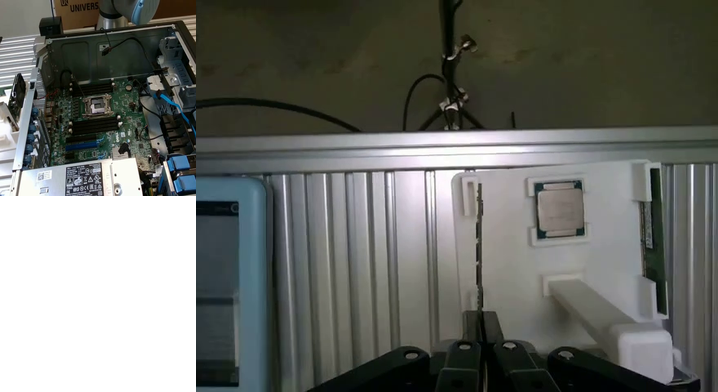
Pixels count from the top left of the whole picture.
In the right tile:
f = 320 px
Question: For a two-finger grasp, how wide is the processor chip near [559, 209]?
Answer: 4.5 centimetres

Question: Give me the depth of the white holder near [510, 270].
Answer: 31.2 centimetres

